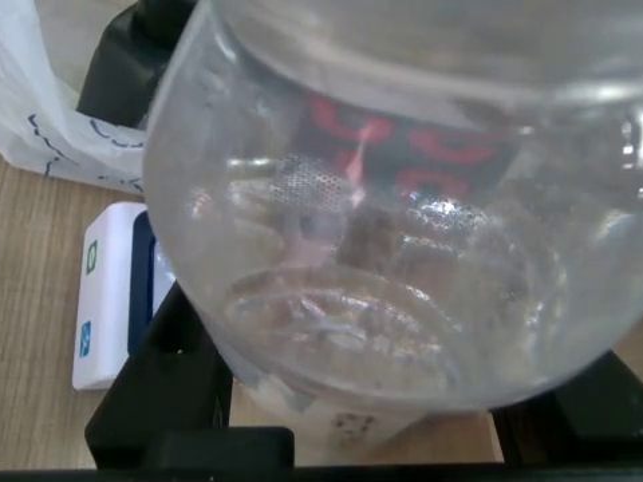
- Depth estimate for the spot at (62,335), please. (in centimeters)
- 26.7 centimeters
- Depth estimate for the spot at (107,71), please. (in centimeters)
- 25.1 centimeters
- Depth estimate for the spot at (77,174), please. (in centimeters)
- 28.7 centimeters
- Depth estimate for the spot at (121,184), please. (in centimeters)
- 29.8 centimeters
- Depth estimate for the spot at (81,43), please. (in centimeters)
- 31.8 centimeters
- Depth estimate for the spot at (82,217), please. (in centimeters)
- 29.5 centimeters
